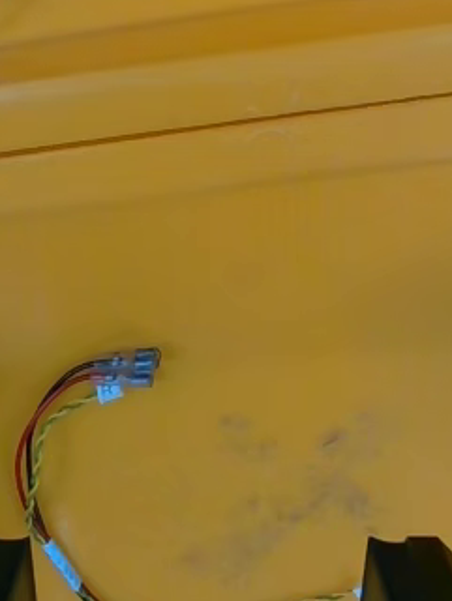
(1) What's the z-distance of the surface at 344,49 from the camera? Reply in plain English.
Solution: I'd estimate 6.1 inches.
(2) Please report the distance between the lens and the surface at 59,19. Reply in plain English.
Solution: Looks like 8.2 inches.
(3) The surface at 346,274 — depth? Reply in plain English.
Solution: About 9.7 inches from the camera.
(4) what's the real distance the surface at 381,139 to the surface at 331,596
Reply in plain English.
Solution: 8.1 inches or so.
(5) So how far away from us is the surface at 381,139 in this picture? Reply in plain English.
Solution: The depth is 6.3 inches.
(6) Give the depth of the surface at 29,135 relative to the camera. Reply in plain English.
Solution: I'd estimate 6.3 inches.
